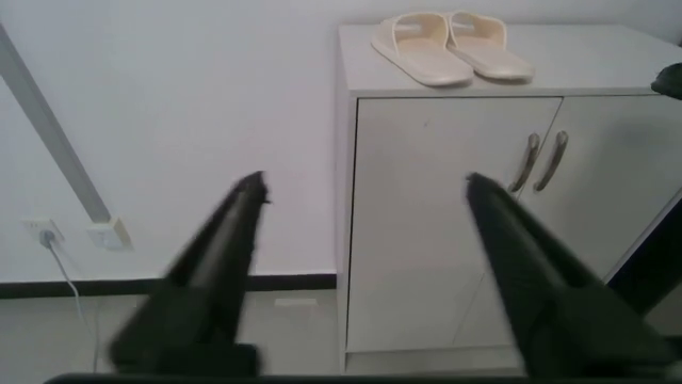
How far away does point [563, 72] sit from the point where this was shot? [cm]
36.6
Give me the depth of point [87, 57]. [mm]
497
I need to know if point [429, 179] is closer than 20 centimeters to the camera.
No
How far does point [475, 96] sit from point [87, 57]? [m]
0.537
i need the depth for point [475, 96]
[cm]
32.6
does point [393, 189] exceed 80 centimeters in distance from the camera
No
